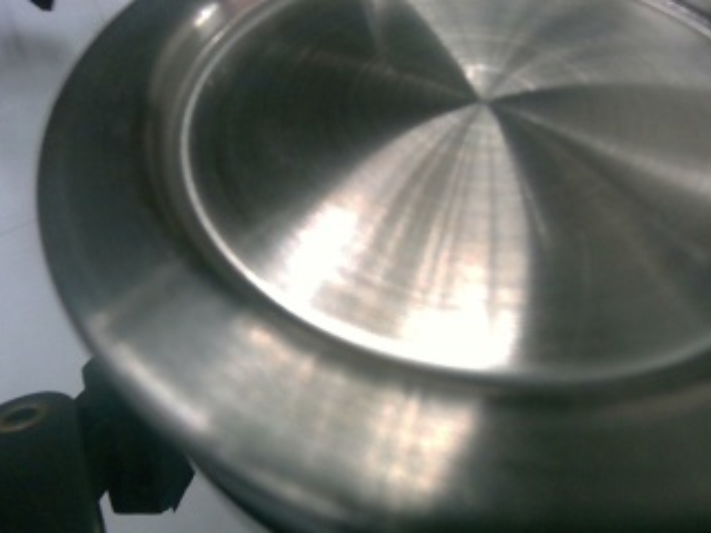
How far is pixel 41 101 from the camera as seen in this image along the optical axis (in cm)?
28.1

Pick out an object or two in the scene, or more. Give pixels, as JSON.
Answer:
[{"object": "dish", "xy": [492, 223]}]

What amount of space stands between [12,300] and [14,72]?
0.175 meters

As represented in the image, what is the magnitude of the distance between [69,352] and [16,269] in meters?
0.054

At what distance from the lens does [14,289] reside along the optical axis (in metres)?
0.205

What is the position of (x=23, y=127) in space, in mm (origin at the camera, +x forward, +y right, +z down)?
(268, -178, -75)

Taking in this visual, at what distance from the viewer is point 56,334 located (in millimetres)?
191

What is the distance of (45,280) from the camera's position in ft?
0.679

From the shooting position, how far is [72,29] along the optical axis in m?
0.323

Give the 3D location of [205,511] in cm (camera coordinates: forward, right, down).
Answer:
(14.0, -4.2, 7.0)

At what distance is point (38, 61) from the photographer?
0.305 meters

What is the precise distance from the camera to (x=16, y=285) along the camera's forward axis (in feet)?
0.677

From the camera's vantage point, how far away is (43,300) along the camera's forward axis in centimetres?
20.1
